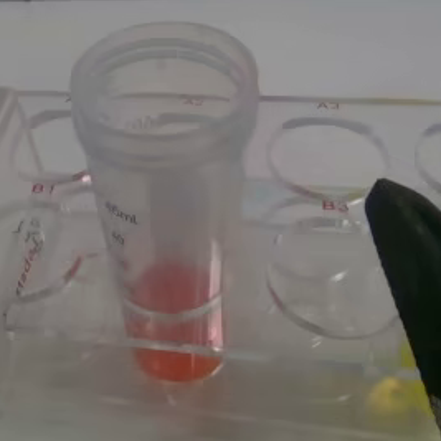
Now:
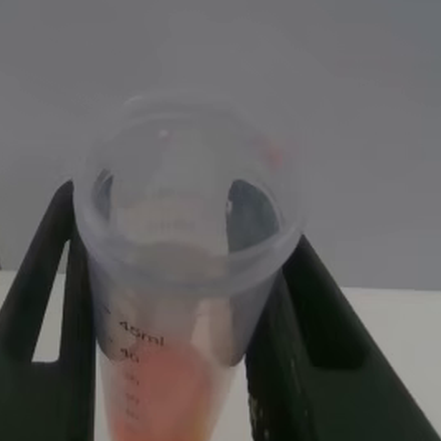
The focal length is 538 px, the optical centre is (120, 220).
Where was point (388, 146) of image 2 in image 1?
out of view
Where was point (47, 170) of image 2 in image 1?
out of view
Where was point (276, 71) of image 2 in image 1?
out of view
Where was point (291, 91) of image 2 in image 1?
out of view
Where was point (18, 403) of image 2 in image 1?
on the gripper
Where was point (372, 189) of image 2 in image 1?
out of view
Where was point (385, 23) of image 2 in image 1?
out of view
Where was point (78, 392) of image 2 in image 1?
on the gripper
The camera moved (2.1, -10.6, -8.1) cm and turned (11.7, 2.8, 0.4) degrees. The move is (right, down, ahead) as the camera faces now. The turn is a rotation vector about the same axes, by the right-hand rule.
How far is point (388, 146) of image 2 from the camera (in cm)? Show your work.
In image 1: out of view, so can't triangulate
Estimated depth ≈ 32.7 cm
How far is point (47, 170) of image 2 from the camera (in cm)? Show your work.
In image 1: out of view, so can't triangulate
Estimated depth ≈ 37.1 cm
